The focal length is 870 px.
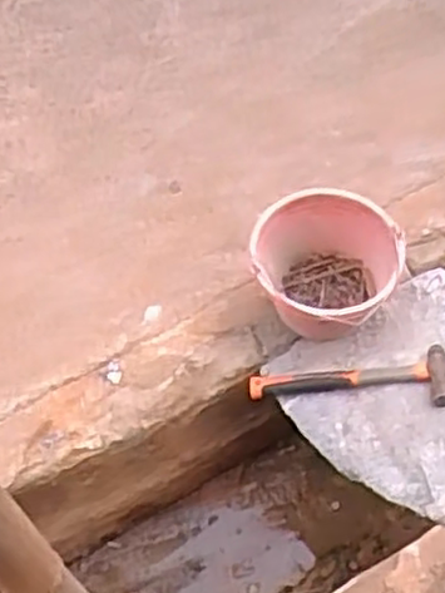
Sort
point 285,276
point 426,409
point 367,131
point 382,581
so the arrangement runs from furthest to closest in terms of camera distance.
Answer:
point 367,131, point 285,276, point 426,409, point 382,581

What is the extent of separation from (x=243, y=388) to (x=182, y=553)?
1.387 feet

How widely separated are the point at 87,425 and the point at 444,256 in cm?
71.9

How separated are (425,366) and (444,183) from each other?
46.0 centimetres

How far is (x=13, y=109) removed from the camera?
2.005 meters

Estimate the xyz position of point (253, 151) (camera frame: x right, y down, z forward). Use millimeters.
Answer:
(66, -292, 1777)

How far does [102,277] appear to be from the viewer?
5.303ft

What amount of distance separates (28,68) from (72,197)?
1.739 feet

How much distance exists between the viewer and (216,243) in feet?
5.369

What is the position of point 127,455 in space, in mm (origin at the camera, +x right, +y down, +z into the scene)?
(-164, 277, 1502)

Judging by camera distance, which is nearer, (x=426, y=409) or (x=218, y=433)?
(x=426, y=409)

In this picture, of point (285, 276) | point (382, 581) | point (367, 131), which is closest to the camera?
point (382, 581)

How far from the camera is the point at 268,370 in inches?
58.59

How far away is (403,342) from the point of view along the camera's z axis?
148.0cm

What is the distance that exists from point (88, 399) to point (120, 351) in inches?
4.21

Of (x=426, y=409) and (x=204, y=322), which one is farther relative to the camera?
(x=204, y=322)

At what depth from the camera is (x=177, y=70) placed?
1.959 m

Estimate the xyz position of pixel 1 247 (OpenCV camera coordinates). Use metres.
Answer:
(-0.422, -0.091, 1.717)

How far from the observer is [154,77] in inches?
77.77

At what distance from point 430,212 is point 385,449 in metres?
0.529

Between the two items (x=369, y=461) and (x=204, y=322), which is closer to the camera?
(x=369, y=461)

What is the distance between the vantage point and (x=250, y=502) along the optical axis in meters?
1.719

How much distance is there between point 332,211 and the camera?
1.464 meters
